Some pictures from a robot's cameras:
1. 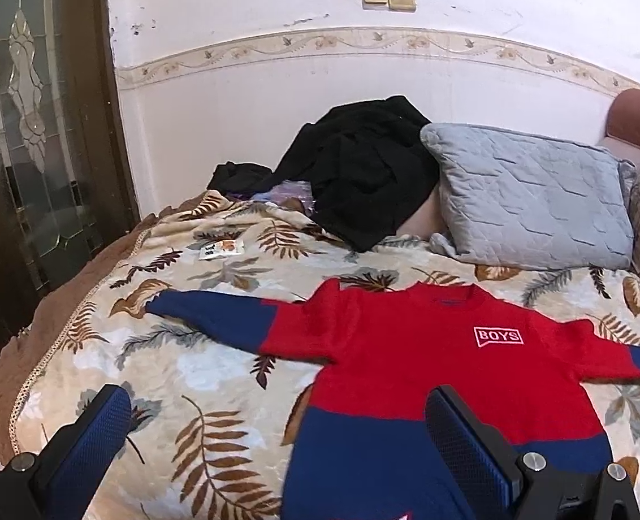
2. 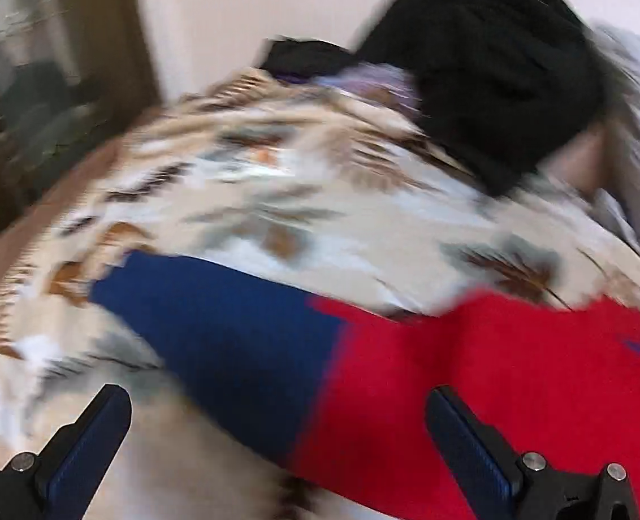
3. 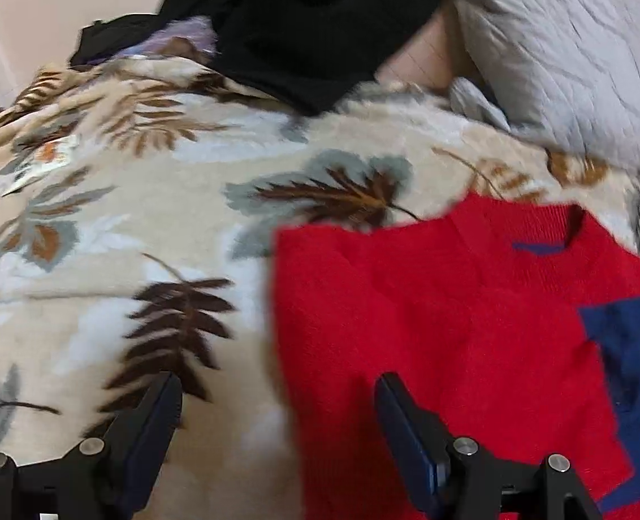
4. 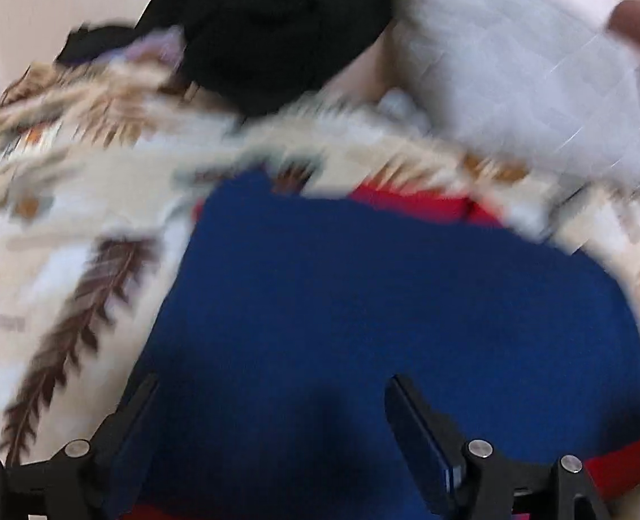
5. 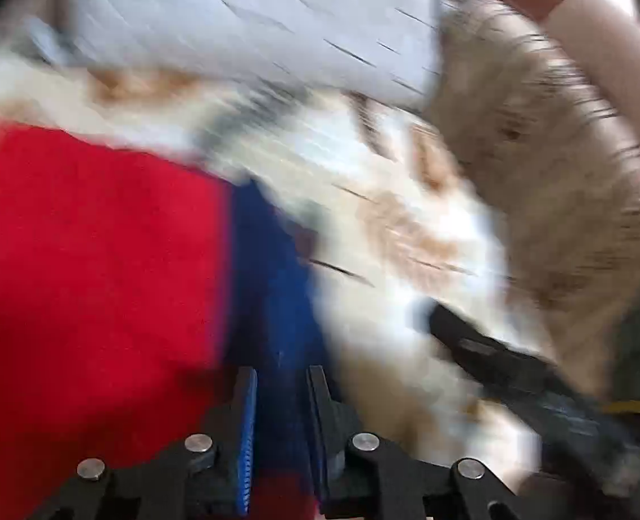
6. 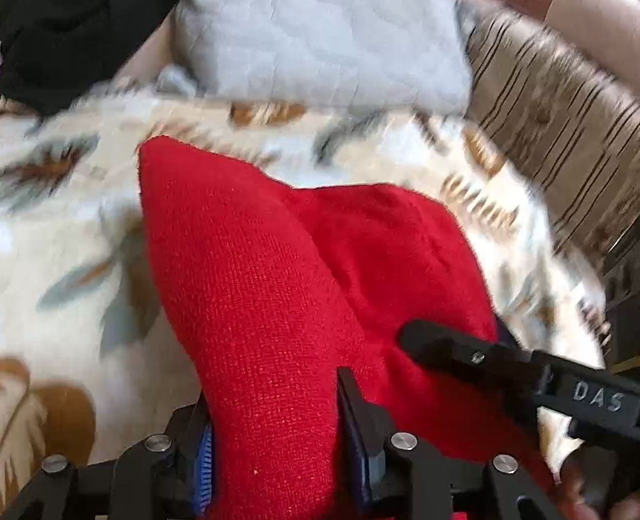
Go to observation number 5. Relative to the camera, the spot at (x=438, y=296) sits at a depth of thirty-five centimetres.
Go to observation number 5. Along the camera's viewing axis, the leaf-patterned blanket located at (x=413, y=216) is forty centimetres out.
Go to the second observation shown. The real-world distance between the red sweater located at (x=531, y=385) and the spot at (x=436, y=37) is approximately fifty-three centimetres.
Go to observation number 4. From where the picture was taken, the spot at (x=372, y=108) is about forty-seven centimetres away.
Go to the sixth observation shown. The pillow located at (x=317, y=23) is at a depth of forty-four centimetres.
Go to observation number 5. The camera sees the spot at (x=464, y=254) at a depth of forty-two centimetres.
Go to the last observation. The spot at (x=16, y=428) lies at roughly thirteen centimetres from the camera.
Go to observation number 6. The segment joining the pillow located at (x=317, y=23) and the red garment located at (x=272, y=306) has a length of fifty-one centimetres.
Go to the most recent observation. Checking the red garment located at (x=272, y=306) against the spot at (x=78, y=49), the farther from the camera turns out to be the spot at (x=78, y=49).
